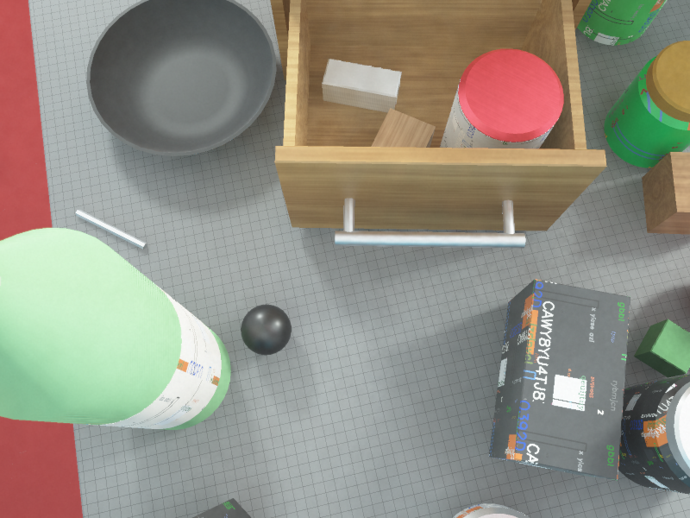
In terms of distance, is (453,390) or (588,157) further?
(453,390)

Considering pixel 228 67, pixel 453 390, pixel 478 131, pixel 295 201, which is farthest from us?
pixel 228 67

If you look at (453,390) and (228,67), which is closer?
(453,390)

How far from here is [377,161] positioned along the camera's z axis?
1.330ft

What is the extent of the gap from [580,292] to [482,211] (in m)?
0.10

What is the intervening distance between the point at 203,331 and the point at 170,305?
8.5 centimetres

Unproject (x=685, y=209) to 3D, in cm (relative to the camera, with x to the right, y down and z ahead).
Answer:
(26.5, -3.9, 49.0)

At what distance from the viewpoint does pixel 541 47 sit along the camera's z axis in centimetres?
51.6

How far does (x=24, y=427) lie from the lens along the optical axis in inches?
53.09

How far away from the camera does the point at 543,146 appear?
1.657ft

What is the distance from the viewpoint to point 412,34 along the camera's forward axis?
560mm

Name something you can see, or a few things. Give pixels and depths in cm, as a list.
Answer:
- block (360, 85): 53.2 cm
- box (562, 380): 42.7 cm
- bowl (181, 74): 58.0 cm

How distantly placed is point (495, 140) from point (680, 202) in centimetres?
17.1

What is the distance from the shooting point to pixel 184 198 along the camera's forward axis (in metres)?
0.55

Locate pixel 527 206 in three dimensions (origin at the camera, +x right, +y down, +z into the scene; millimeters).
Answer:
(138, -39, 475)

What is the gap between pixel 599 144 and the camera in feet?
1.84

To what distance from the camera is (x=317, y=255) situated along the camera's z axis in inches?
21.05

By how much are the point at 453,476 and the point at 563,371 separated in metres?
0.12
